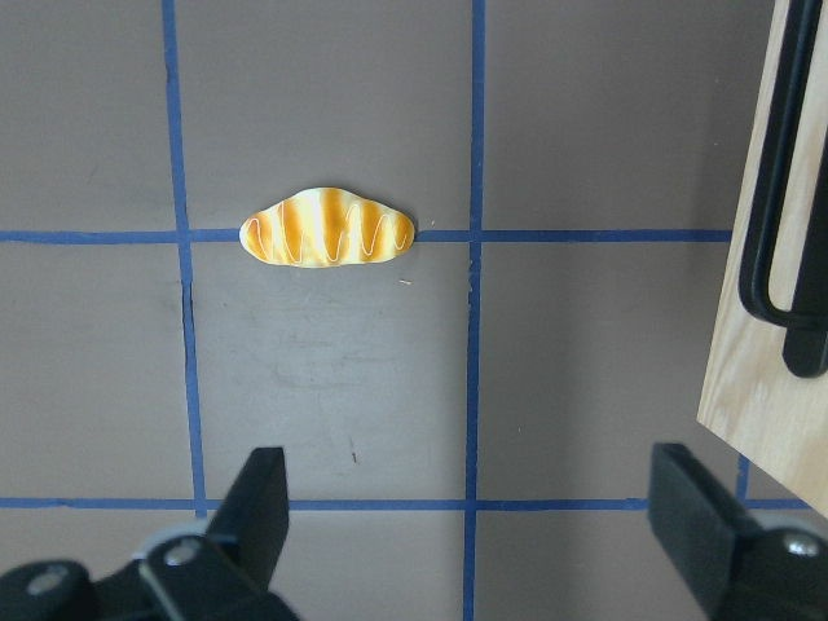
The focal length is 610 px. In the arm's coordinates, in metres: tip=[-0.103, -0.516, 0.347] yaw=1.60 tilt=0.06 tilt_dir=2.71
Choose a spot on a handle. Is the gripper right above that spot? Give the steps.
Handle: pixel (763, 251)
Spot straight below the gripper: (436, 292)
Offset right in the picture ≈ 0.132 m
Offset up in the picture ≈ 0.045 m
Picture right, in the arm's axes = (cos(yaw), sin(yaw)) = (cos(1.60), sin(1.60)) = (-0.029, 1.000)
Picture up, in the arm's axes = (-sin(yaw), cos(yaw)) = (-1.000, -0.029)
Move = offset right × picture right + offset up × picture up = 0.132 × (-0.029, 1.000) + 0.045 × (-1.000, -0.029) = (-0.049, 0.131) m
New position = tip + move = (-0.103, -0.516) + (-0.049, 0.131) = (-0.152, -0.385) m
Distance to move = √((-0.049)² + 0.131²) = 0.140 m
Lined up (within 0.02 m)? 0.140 ≥ 0.02, so no
